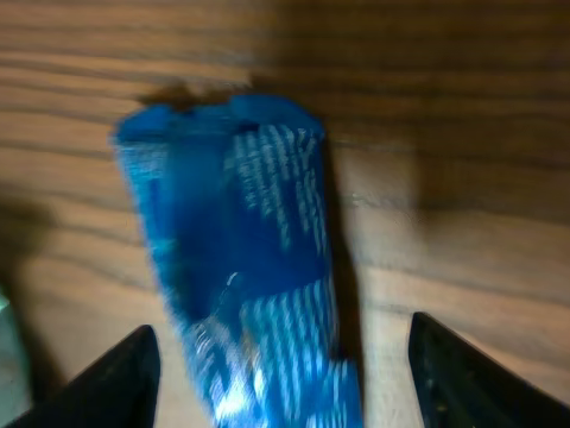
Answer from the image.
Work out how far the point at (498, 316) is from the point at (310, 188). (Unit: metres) 0.074
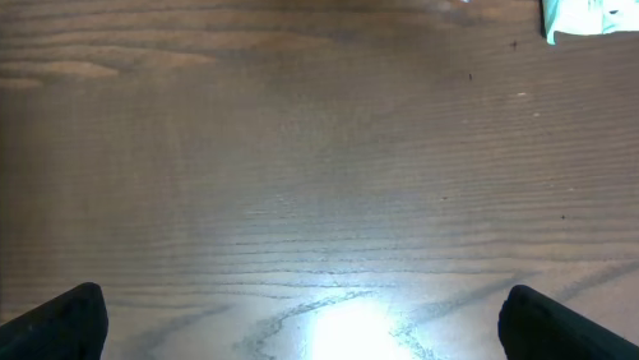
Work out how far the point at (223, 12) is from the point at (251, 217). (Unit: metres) 0.155
